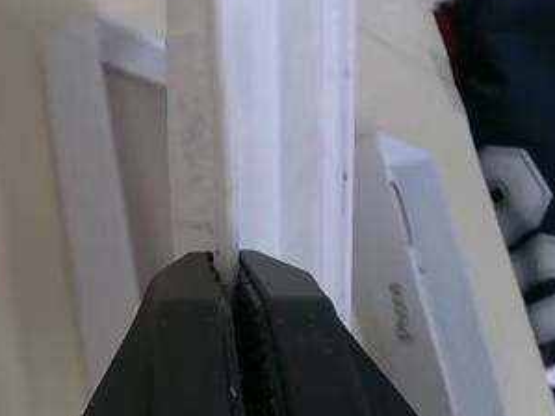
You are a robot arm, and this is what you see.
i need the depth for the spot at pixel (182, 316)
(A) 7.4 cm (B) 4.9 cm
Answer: A
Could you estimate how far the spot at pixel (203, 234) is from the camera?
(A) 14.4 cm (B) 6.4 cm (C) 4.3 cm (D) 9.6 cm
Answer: D
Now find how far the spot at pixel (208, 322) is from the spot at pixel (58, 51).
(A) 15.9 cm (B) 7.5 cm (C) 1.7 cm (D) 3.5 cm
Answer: A
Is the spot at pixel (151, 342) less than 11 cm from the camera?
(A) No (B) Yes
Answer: B
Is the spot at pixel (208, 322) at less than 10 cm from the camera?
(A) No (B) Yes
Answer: B
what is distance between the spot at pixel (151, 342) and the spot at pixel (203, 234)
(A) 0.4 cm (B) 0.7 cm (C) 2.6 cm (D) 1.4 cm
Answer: C
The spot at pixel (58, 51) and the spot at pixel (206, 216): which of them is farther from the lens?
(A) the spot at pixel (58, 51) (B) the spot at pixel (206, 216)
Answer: A
